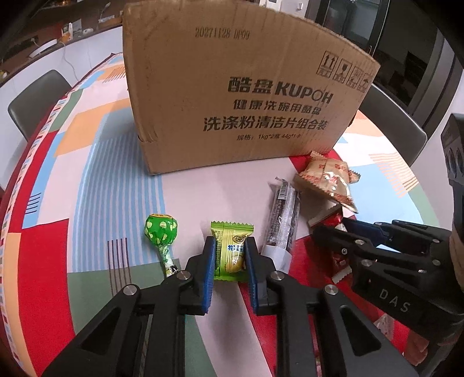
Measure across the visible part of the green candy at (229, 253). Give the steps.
True size ≈ 4.2 cm
Edges: (227, 281), (232, 222)
Size in pixels = √((232 − 227)² + (281 − 222)²) = 59 px
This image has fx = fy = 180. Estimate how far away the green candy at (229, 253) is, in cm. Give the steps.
Distance = focal length × true size / size in pixels = 180 × 4.2 / 59 = 12.8 cm
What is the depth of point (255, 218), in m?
0.15
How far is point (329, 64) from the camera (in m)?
0.10
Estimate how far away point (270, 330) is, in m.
0.10
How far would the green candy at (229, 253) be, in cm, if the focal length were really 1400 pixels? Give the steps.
Distance = focal length × true size / size in pixels = 1400 × 4.2 / 59 = 99.7 cm
